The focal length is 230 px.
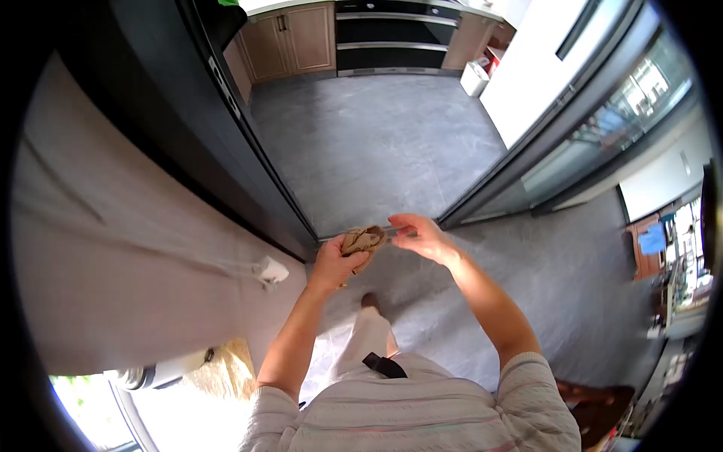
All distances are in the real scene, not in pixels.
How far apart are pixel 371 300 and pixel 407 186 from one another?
67.7 cm

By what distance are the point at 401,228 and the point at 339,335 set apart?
0.892 m

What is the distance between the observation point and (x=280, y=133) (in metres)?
1.422

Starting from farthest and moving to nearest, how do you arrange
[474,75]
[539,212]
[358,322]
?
1. [474,75]
2. [539,212]
3. [358,322]

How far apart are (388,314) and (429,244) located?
35.13 inches

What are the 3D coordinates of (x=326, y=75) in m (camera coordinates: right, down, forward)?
(-0.303, -1.092, 1.522)

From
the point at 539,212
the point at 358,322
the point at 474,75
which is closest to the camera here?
the point at 358,322

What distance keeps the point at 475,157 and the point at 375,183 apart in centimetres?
71.6

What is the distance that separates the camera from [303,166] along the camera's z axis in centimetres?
137.7

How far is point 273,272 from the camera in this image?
0.576 metres

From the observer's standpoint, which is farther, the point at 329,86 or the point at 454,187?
the point at 329,86

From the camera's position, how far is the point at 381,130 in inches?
57.42

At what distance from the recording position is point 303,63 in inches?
53.35

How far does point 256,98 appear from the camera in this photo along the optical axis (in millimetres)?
1434

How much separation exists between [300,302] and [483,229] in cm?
125.3

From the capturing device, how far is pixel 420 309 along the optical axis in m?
1.179

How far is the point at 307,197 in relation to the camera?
1.304 meters

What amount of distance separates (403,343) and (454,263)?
91.8cm

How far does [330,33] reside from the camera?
3.832ft

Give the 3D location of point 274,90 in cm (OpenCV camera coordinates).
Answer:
(-67.9, -95.0, 144.2)

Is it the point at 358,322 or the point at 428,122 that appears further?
the point at 428,122

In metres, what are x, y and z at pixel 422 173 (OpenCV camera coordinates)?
(0.353, -0.275, 1.383)
